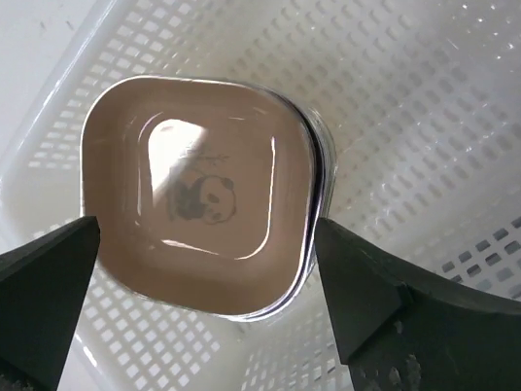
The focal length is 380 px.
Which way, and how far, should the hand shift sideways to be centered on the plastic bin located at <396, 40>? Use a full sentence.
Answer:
The left-right offset of the plastic bin located at <396, 40> with respect to the end effector is 12.0cm right.
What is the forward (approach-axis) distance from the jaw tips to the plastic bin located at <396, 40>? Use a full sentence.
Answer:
Only counting the approach direction, the plastic bin located at <396, 40> is forward of the fingertip plane by 14.7cm.
